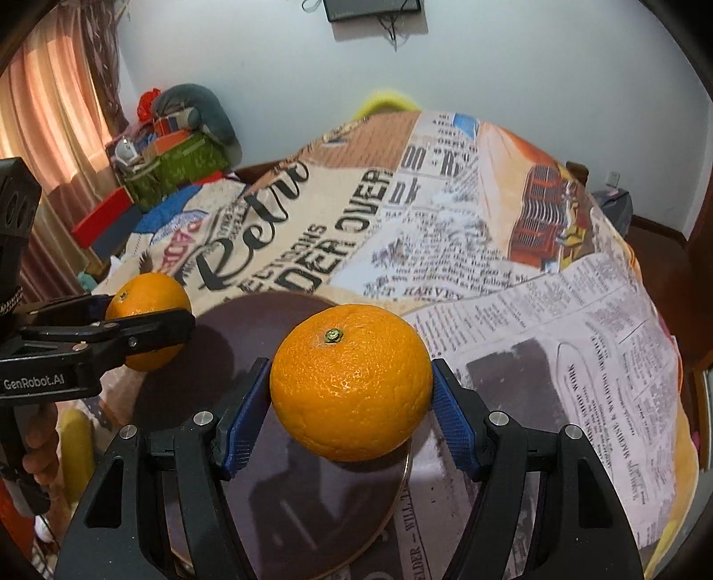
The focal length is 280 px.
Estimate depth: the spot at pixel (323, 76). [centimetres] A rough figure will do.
The camera is 99 cm from the spot at pixel (323, 76).
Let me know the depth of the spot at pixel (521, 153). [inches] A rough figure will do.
Roughly 13 in from the viewpoint.
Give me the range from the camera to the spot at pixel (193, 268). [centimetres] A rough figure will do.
Estimated at 27 cm.
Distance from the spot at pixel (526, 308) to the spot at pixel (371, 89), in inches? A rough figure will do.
~50 in
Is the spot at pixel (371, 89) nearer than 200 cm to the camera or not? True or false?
True
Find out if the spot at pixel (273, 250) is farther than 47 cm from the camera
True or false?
False
